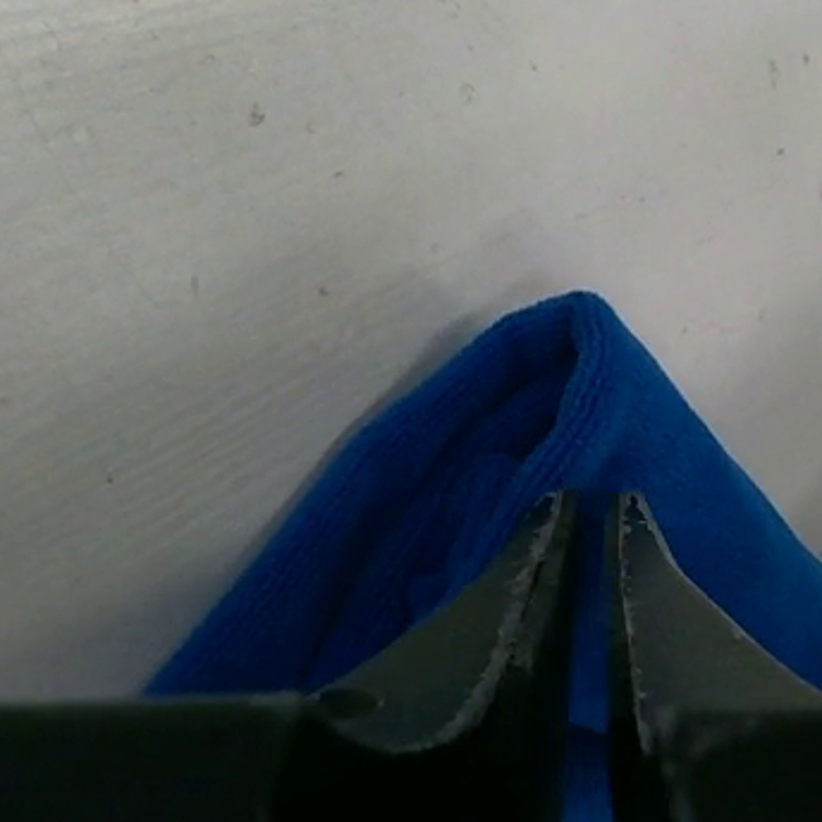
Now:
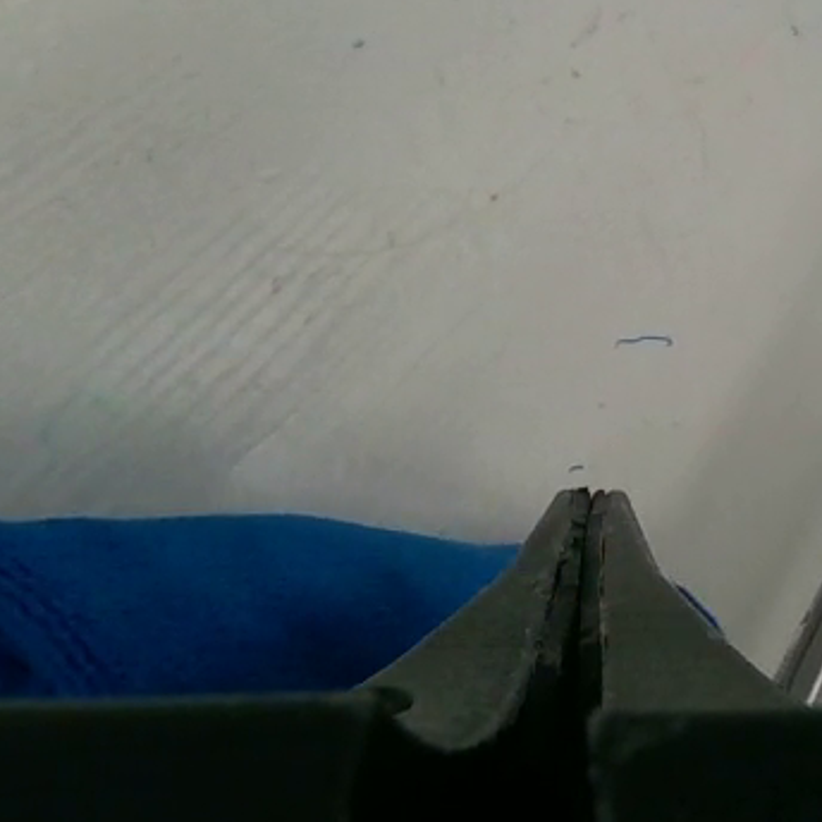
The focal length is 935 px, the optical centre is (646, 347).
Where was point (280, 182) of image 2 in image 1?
[709, 245]
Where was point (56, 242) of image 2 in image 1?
[574, 247]
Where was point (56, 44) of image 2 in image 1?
[616, 97]
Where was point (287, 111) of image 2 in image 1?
[727, 190]
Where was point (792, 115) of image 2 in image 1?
out of view
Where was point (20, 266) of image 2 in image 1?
[550, 258]
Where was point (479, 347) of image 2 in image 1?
[790, 424]
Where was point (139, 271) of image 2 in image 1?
[613, 286]
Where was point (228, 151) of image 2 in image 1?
[686, 210]
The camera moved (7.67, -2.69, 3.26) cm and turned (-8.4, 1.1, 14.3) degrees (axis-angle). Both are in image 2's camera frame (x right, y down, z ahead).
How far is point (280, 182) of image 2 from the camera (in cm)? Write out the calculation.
In image 1: (709, 245)
Lens distortion: small
Corrected for the turn = (709, 245) rotated by (8.4, -1.1, -14.3) degrees = (647, 94)
Shift in x = 647 − 280 = 367 px
Pixels from centre = 647 − 646 = 1 px
Depth = (focal length × move right − pixels from centre × move ahead) / shift = (935 × 7.67 − 1 × 3.26) / 367 = (7171.45 − 3.26) / 367 = 7168.19 / 367 = 19.5 cm
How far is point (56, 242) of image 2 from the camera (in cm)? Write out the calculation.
In image 1: (574, 247)
Lens distortion: too large to triangulate
Depth ≈ 16.3 cm
